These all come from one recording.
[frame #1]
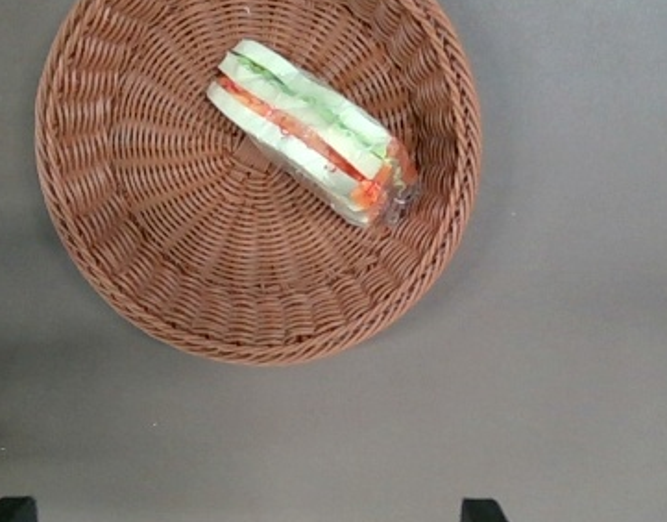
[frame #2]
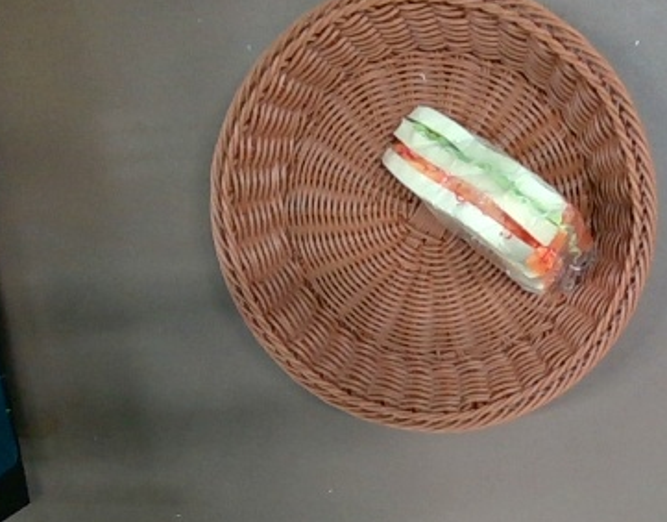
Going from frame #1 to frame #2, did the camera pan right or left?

Left

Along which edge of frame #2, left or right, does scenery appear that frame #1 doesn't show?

Left

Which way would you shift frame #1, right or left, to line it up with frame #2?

Right

